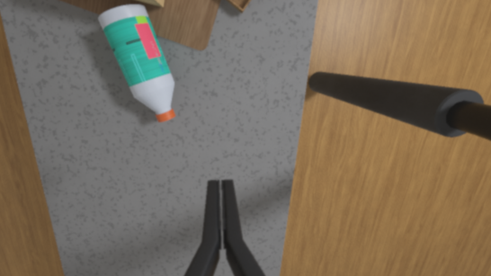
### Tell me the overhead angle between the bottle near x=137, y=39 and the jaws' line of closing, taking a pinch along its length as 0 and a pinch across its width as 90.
73 degrees

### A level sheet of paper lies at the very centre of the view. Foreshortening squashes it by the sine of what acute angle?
70 degrees

